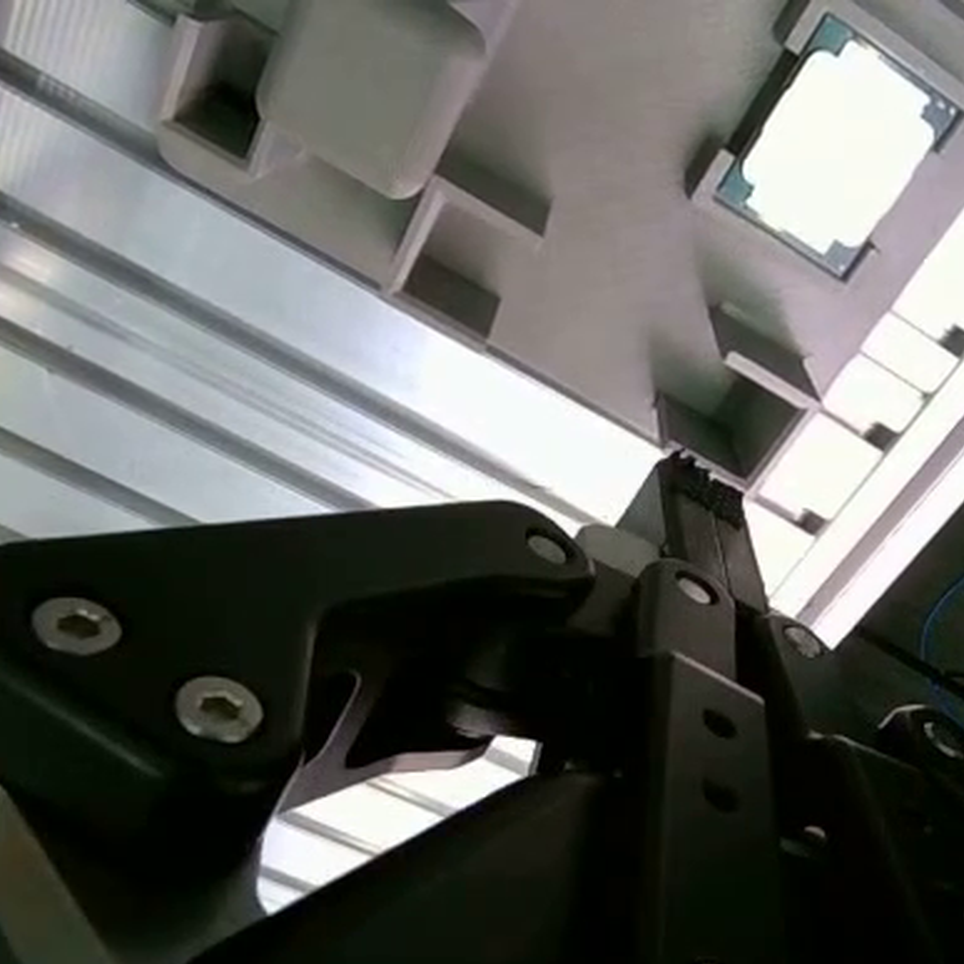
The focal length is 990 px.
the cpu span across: 44 mm
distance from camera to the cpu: 272 mm
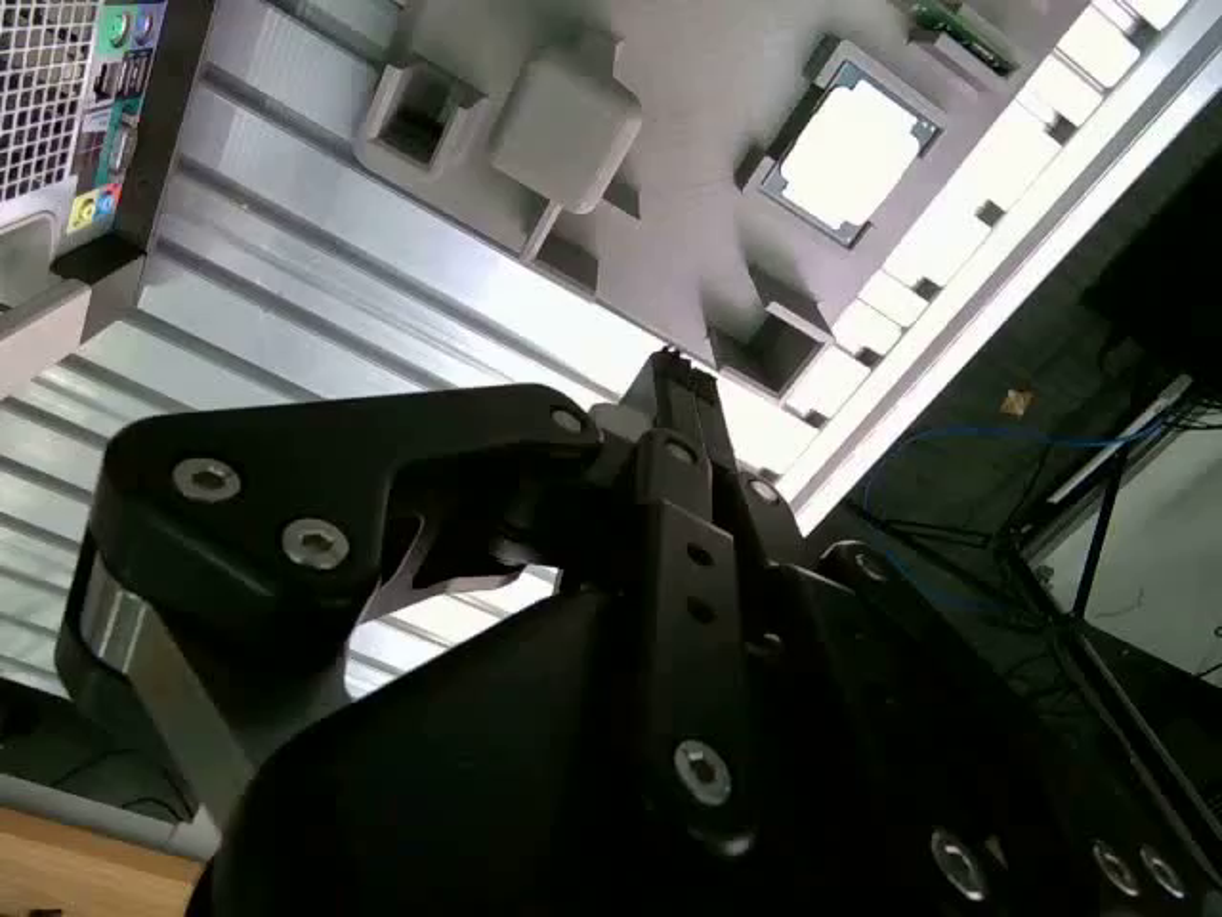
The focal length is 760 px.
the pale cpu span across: 43 mm
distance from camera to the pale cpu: 287 mm
